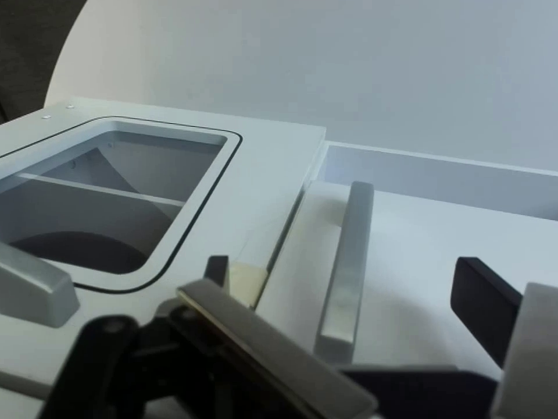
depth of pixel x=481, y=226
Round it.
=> Depth: 0.25 meters.
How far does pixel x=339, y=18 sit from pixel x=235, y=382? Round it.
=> Approximately 0.38 meters.
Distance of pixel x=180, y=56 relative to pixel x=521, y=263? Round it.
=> Straight line: 0.37 meters.
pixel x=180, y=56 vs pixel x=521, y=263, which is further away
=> Pixel x=180, y=56, it's more distant.
